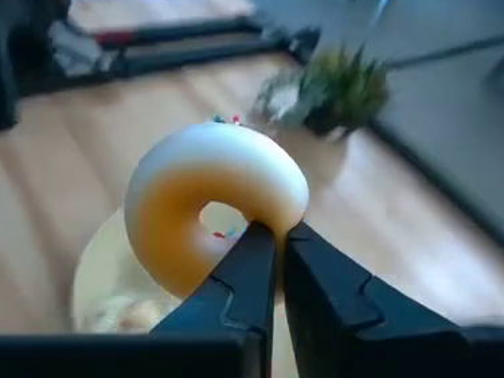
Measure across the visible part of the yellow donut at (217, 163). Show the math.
True size ≈ 4.5 cm
Opposite edges: (129, 239), (293, 160)
Apparent size = sqrt((293 - 129)^2 + (239 - 160)^2) = 182 px
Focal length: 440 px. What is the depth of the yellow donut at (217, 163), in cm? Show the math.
Depth = focal length * true size / apparent size = 440 * 4.5 / 182 = 10.9 cm
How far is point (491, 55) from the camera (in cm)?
295.1
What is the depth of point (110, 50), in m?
0.505
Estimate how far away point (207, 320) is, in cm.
6.1
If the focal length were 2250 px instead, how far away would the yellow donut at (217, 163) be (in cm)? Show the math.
Depth = focal length * true size / apparent size = 2250 * 4.5 / 182 = 55.6 cm
